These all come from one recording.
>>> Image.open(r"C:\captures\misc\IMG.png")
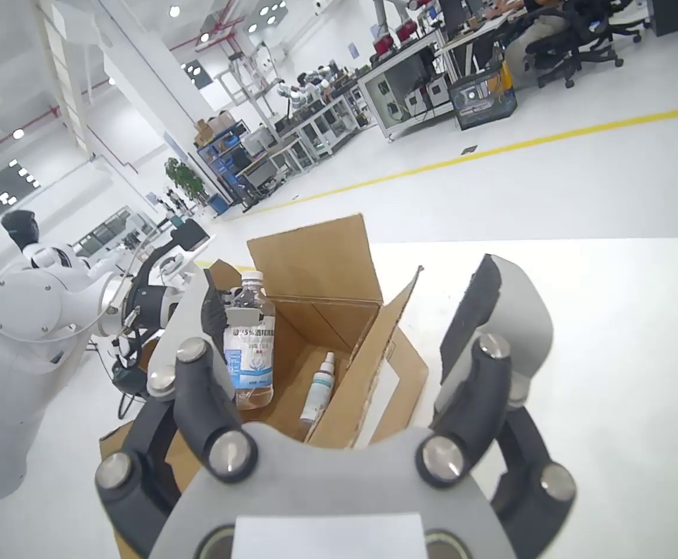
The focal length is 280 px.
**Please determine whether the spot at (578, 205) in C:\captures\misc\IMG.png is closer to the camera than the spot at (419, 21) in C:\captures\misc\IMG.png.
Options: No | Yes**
Yes

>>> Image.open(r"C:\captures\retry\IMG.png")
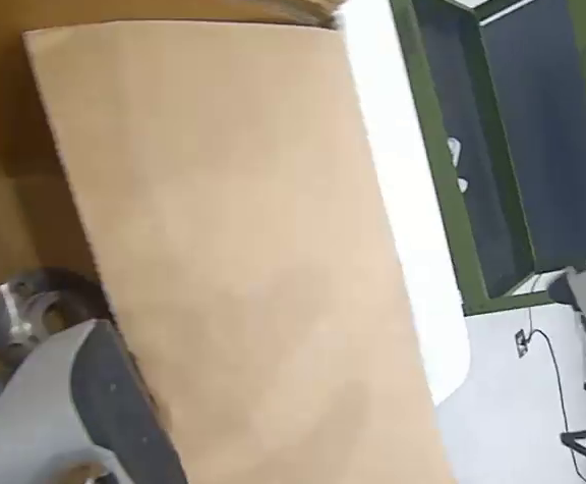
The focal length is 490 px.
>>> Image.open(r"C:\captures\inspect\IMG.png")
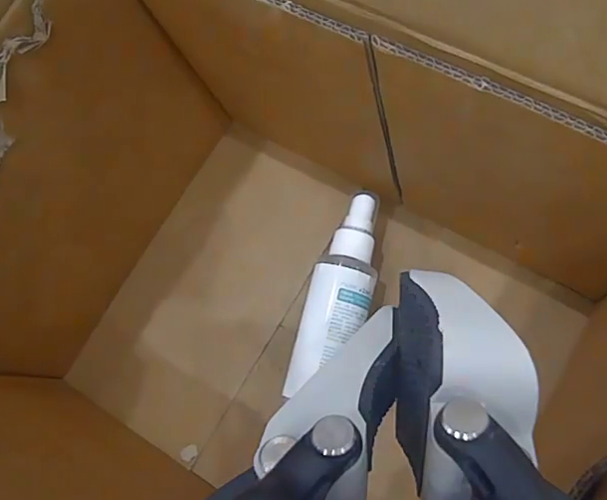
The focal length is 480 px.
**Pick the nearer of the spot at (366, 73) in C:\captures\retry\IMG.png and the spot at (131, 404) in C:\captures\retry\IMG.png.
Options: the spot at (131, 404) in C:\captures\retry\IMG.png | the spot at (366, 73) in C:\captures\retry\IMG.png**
the spot at (131, 404) in C:\captures\retry\IMG.png

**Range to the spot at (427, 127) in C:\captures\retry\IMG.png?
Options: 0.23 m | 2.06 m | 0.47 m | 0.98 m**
0.98 m

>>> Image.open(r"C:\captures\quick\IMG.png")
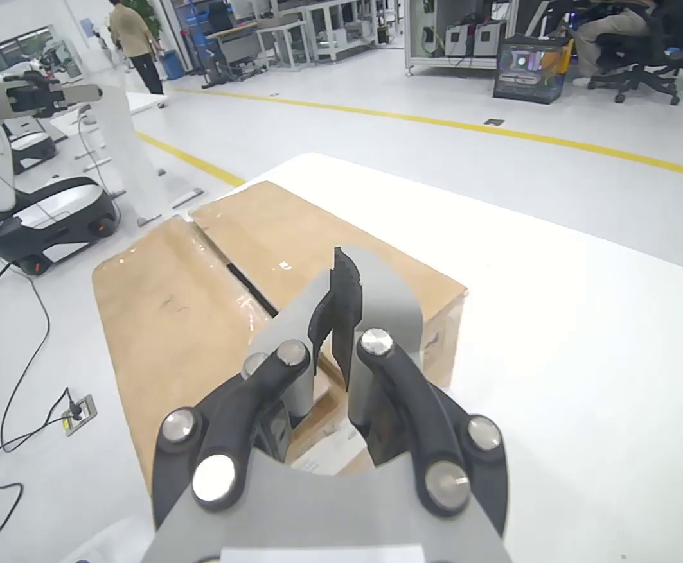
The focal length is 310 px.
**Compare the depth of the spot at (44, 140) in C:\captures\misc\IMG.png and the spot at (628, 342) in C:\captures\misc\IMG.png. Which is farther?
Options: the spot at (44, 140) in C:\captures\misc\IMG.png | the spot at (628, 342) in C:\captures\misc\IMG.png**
the spot at (44, 140) in C:\captures\misc\IMG.png

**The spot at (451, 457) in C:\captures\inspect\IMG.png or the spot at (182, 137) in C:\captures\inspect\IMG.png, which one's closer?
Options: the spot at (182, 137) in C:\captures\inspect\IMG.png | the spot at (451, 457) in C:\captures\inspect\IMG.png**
the spot at (451, 457) in C:\captures\inspect\IMG.png

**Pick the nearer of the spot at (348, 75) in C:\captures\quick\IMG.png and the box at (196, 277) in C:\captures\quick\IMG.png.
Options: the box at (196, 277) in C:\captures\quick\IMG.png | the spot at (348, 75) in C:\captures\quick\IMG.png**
the box at (196, 277) in C:\captures\quick\IMG.png

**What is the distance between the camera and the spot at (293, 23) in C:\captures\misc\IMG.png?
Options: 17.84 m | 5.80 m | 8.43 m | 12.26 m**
5.80 m

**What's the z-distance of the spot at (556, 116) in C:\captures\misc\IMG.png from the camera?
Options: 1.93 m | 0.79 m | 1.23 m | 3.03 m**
1.93 m

